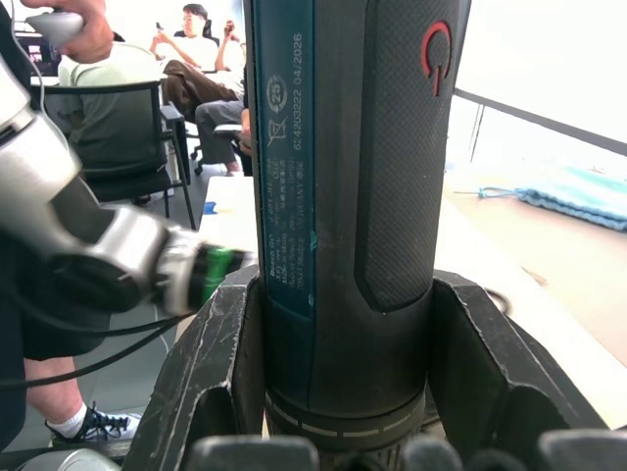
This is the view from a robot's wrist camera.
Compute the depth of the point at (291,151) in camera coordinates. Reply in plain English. It's roughly 6.3 centimeters from the lens.
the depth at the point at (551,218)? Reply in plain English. Estimated at 59.9 centimeters.
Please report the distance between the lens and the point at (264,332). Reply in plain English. 8.2 centimeters, roughly.
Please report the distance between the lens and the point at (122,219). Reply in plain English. Roughly 28.7 centimeters.
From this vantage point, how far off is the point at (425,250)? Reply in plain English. Depth: 7.0 centimeters.
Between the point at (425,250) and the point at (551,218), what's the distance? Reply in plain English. Just about 63.0 centimeters.
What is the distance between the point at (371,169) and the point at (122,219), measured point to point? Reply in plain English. It's about 27.4 centimeters.
